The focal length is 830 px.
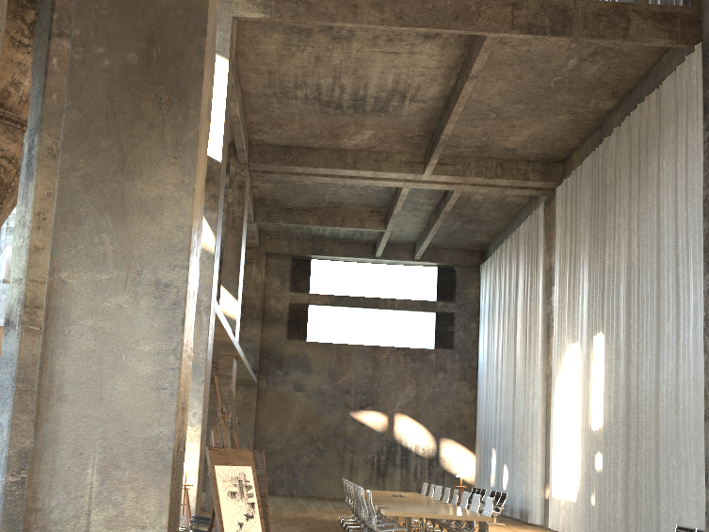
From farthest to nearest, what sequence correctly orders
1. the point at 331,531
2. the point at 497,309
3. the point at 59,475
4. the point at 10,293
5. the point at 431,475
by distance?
1. the point at 431,475
2. the point at 497,309
3. the point at 331,531
4. the point at 10,293
5. the point at 59,475

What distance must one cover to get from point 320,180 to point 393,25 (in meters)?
8.29

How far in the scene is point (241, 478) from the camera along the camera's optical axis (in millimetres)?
6416

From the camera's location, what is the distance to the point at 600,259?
59.8ft

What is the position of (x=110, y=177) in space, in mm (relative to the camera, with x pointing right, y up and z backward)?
(-1928, 697, -6541)

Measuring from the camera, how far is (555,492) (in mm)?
19597

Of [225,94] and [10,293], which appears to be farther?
[225,94]

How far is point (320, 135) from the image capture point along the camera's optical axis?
20878 millimetres

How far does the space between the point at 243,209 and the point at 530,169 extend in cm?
746

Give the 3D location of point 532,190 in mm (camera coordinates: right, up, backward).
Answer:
(4709, 1966, -22603)

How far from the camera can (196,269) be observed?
6852mm

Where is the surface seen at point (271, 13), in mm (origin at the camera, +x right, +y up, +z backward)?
(-1418, 4247, -14447)

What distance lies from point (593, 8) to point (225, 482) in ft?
38.4

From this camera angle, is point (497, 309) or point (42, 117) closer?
point (42, 117)

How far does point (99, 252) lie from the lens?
6.40 meters

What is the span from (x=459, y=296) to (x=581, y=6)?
55.5 feet

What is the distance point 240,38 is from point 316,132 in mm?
4713

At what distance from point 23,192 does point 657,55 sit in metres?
12.8

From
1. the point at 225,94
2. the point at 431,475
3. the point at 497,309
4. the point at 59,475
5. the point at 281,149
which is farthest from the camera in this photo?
the point at 431,475

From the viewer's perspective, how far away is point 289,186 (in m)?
24.9

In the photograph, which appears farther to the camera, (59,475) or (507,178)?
(507,178)

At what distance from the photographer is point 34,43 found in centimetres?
812

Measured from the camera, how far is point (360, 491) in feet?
46.5
